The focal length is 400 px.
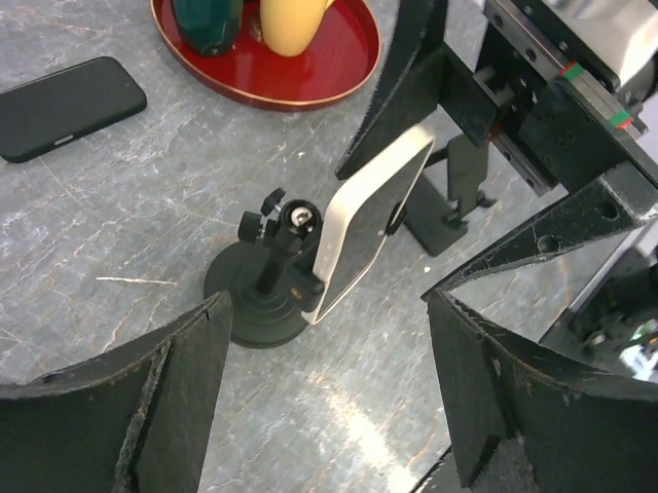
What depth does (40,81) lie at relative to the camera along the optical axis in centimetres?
41.2

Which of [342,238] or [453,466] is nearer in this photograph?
[342,238]

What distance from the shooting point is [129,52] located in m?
0.471

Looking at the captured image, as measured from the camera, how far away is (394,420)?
39.6cm

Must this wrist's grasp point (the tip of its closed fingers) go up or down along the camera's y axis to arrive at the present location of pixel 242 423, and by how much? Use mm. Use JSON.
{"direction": "down", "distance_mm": 138}

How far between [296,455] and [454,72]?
1.083ft

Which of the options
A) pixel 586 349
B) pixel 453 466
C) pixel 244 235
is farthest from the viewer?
pixel 586 349

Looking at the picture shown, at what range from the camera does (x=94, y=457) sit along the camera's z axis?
0.212ft

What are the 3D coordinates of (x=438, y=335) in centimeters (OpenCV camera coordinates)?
(3.4, 2.9, 13.2)

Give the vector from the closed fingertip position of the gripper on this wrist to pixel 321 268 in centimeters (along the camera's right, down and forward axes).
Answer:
(-0.5, -0.8, 6.1)

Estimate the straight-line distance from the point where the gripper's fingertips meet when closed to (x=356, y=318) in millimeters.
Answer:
283

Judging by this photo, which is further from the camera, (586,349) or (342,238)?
(586,349)

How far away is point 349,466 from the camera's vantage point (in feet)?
1.206

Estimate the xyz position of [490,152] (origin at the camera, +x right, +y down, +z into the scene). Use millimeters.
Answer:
(227, -139, 584)

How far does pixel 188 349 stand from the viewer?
103mm

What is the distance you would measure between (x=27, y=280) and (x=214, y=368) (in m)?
0.325

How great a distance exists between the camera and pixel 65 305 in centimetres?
35.1

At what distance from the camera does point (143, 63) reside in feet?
1.544

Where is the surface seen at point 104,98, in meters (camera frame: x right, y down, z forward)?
(-0.247, -0.161, 0.427)

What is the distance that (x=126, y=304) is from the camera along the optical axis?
1.201 ft

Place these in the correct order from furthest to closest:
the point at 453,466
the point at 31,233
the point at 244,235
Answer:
the point at 453,466, the point at 31,233, the point at 244,235

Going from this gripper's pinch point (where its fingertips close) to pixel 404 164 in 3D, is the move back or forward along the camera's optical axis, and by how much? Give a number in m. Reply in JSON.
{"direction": "forward", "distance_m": 0.035}

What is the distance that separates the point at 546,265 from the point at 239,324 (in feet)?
1.326

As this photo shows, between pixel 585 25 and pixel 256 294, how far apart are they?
324 mm

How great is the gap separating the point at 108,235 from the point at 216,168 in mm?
130

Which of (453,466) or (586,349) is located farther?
(586,349)

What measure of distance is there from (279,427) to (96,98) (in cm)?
38.6
